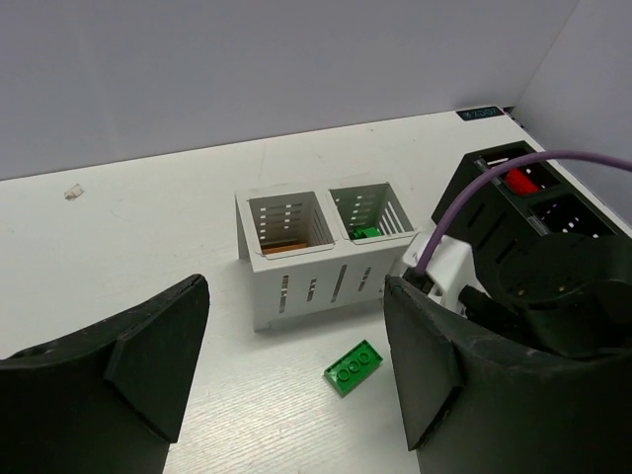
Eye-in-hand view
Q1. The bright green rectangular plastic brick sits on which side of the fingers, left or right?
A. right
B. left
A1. A.

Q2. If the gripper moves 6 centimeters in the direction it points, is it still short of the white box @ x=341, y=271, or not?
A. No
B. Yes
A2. B.

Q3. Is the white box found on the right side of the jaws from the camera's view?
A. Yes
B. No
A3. A.

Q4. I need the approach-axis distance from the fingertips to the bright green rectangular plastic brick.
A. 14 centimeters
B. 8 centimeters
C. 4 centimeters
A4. B.

